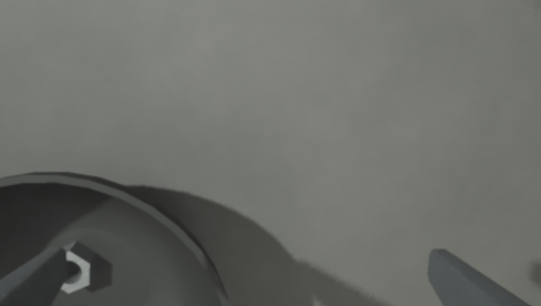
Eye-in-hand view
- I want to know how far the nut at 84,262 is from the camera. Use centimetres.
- It's 22.4 centimetres away.
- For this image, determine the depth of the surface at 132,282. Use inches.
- It's roughly 9.4 inches from the lens.
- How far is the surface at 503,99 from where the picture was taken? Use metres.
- Around 0.224 metres.
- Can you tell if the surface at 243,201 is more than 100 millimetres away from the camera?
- yes
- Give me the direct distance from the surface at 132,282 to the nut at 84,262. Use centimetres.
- About 2.7 centimetres, straight-line.
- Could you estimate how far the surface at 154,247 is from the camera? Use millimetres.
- Maybe 233 millimetres.
